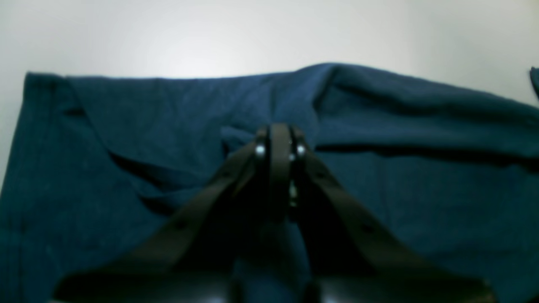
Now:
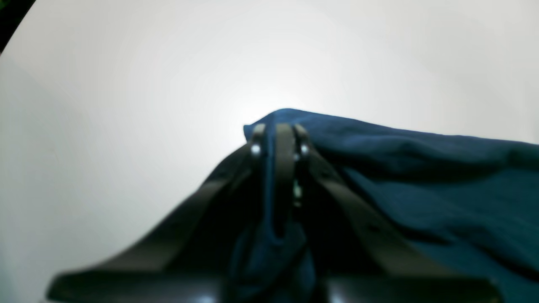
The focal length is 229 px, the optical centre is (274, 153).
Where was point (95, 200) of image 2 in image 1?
out of view
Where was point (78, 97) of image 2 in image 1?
out of view
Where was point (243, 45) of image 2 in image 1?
out of view
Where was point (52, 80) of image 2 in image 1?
out of view
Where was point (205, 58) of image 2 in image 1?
out of view
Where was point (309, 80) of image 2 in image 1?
out of view
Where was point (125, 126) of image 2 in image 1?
out of view
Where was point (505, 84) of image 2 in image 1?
out of view
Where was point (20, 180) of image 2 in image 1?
out of view
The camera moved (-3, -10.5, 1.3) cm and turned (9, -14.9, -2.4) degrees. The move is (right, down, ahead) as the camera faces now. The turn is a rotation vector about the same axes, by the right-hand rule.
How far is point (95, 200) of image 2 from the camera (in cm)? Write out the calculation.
In image 1: out of view, so can't triangulate
Depth by eye ≈ 18.4 cm
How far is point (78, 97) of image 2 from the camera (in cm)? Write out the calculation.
In image 1: out of view, so can't triangulate
Depth by eye ≈ 22.7 cm
